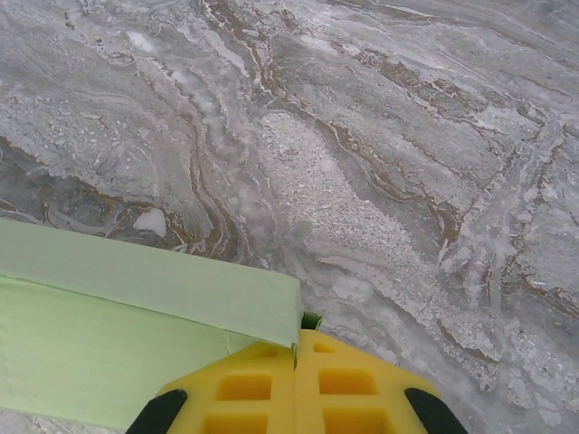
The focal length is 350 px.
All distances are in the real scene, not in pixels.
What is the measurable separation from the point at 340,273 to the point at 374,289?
2.3 centimetres

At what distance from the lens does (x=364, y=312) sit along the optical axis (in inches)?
8.34

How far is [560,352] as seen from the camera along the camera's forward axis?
0.688ft

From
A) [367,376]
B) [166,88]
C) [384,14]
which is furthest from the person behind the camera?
[384,14]

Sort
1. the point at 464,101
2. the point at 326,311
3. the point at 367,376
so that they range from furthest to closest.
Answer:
1. the point at 464,101
2. the point at 326,311
3. the point at 367,376

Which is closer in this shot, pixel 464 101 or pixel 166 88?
pixel 166 88

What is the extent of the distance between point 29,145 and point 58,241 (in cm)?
20.2

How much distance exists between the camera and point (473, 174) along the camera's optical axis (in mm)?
267

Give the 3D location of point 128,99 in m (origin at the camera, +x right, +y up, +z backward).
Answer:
(-0.126, 0.092, -0.274)

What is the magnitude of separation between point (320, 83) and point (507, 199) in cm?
17.3

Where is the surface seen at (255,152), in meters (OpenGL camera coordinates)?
(-0.026, 0.048, -0.260)

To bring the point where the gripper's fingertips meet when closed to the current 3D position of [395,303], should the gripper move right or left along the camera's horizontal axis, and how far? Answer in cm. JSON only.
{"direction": "right", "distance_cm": 6.3}

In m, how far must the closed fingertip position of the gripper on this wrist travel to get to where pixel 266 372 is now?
0.023

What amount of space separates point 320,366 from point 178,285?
40 millimetres

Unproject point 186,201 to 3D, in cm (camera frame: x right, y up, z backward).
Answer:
(-7.0, 1.1, -23.7)

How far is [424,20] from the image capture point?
35.5 centimetres

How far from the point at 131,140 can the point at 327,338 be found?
0.227 meters

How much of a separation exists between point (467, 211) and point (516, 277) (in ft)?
0.175

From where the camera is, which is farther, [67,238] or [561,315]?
[561,315]

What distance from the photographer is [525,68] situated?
332mm

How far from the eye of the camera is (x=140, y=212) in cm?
23.0

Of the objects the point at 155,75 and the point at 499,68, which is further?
the point at 499,68

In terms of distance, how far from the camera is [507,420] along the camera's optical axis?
190 millimetres

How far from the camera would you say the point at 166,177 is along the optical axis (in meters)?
0.244

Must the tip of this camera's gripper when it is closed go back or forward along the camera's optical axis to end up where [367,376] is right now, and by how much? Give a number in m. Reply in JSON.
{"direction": "back", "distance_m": 0.023}

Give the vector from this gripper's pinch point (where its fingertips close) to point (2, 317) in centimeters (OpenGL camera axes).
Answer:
(-8.3, 0.7, -0.6)

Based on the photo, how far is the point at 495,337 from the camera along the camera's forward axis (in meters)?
0.211
